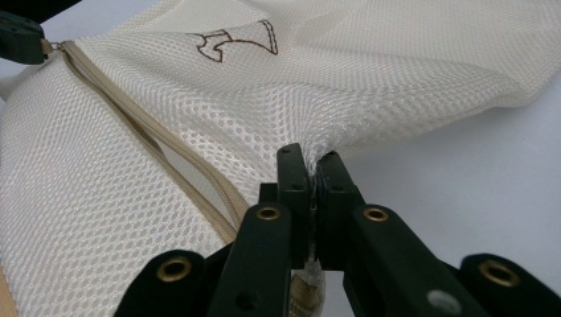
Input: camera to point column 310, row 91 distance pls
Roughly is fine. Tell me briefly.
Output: The camera sees point column 310, row 91 at a depth of 15 cm.
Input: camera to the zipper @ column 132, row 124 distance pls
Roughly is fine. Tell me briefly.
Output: The camera sees the zipper @ column 132, row 124 at a depth of 16 cm.
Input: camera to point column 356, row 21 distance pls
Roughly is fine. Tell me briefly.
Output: The camera sees point column 356, row 21 at a depth of 30 cm.
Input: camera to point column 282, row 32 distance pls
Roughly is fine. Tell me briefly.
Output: The camera sees point column 282, row 32 at a depth of 28 cm.
